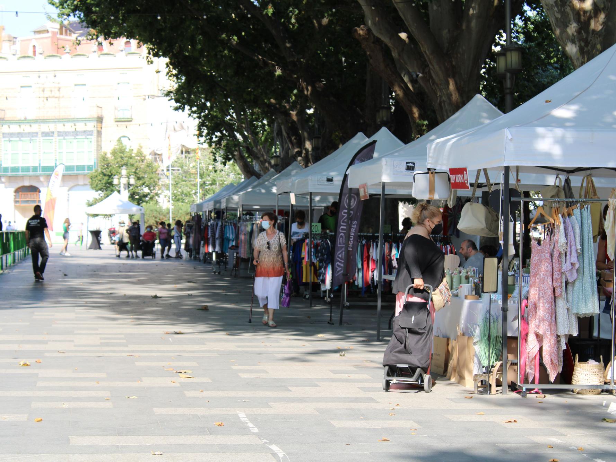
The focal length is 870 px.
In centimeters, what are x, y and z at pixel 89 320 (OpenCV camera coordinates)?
(-344, 141, 1372)

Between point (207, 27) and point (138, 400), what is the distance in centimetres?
1799

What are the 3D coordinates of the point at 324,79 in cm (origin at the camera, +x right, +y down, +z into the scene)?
(51, -468, 2689)

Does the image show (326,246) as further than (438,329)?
Yes

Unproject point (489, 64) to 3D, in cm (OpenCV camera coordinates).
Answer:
(536, -490, 2571)

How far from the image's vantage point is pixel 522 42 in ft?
93.7

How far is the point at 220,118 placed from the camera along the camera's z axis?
3594cm

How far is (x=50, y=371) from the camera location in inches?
351

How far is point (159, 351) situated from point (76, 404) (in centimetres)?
323

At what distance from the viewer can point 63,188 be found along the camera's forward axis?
76237 mm

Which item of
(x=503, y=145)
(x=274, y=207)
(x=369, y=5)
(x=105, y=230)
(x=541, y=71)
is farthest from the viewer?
(x=105, y=230)

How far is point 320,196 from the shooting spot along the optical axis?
2272 cm

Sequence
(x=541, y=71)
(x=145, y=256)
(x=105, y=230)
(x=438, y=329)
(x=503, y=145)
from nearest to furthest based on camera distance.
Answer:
(x=503, y=145) < (x=438, y=329) < (x=541, y=71) < (x=145, y=256) < (x=105, y=230)

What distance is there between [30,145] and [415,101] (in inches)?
2576

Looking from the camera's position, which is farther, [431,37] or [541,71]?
[541,71]

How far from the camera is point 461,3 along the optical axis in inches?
692

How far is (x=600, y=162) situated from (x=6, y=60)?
252 ft

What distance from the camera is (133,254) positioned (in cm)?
3962

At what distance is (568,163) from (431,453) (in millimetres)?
3227

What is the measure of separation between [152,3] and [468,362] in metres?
17.9

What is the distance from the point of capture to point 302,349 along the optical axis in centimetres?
1102

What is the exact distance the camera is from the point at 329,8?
2063 cm

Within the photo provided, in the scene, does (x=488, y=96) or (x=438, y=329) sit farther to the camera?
(x=488, y=96)
